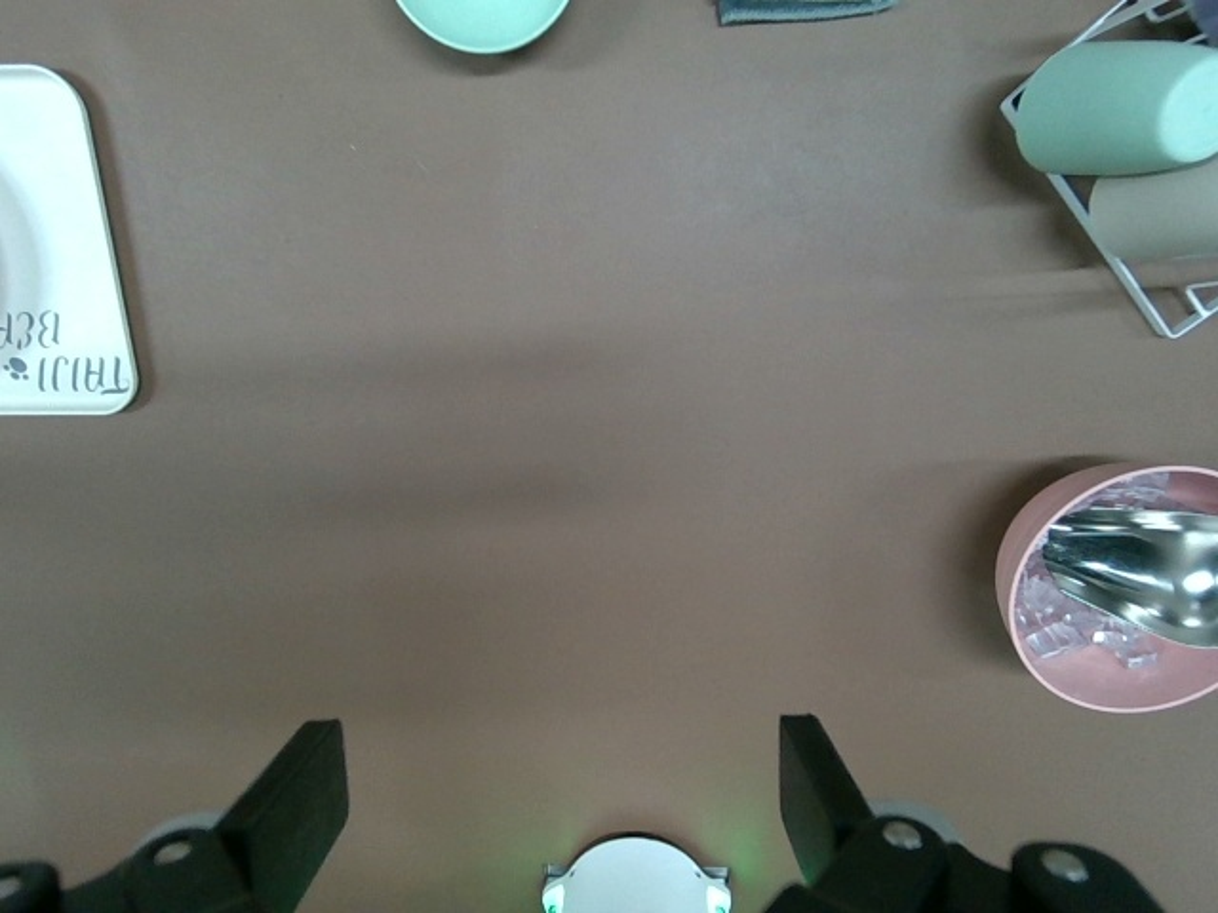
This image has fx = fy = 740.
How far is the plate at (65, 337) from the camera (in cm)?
58.3
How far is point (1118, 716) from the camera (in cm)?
66.0
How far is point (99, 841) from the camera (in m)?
0.76
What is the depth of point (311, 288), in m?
0.59
